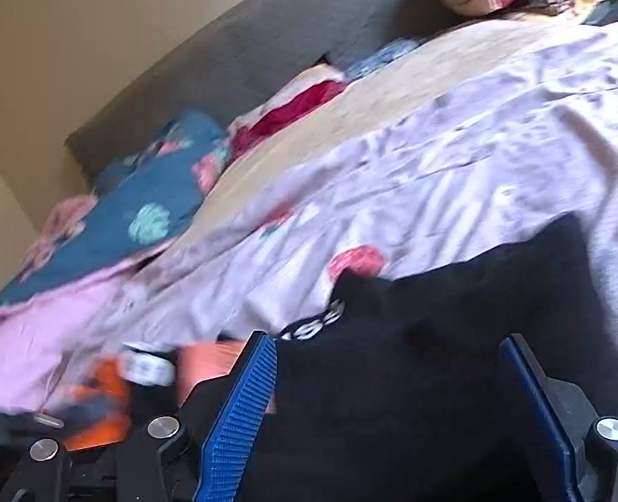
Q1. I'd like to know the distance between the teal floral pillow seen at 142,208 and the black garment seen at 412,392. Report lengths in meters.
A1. 0.99

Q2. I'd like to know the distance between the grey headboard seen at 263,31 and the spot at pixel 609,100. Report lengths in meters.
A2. 1.81

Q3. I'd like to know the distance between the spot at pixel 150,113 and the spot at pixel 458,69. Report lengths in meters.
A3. 1.66

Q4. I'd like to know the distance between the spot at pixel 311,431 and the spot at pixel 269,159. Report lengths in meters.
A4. 1.06

